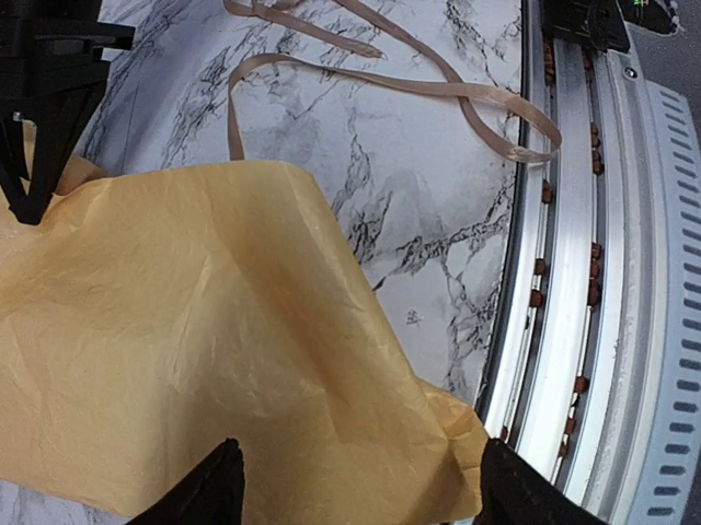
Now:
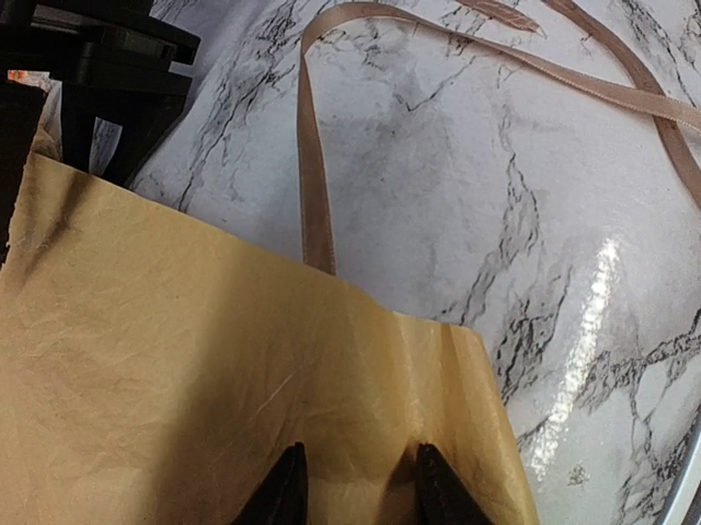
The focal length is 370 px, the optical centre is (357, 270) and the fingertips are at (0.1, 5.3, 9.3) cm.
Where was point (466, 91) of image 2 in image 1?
[330, 102]
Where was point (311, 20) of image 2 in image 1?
[236, 66]
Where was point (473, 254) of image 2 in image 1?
[329, 192]
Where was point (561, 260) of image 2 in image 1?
[384, 189]
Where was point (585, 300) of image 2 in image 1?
[401, 209]
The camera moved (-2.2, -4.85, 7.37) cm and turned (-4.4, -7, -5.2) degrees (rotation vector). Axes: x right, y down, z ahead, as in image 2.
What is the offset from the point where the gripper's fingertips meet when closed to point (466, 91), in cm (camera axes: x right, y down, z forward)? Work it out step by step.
In image 1: (330, 102)
Lens distortion: too large to triangulate
Depth ≈ 12.0 cm
Right of the camera ≈ 4.0 cm
Down from the camera ≈ -6.5 cm
Offset = (right, down, depth) - fingertips = (4.0, -6.5, 12.0) - (0.1, 5.3, 9.3) = (3.9, -11.8, 2.7) cm
If I closed now, would that point be between the fingertips? no
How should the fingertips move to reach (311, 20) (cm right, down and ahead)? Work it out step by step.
In image 1: (236, 66)
Lens distortion: too large to triangulate
Depth ≈ 15.0 cm
Right of the camera ≈ -2.2 cm
Down from the camera ≈ -12.1 cm
Offset = (right, down, depth) - fingertips = (-2.2, -12.1, 15.0) - (0.1, 5.3, 9.3) = (-2.3, -17.4, 5.7) cm
If I closed now, would that point be between the fingertips? no
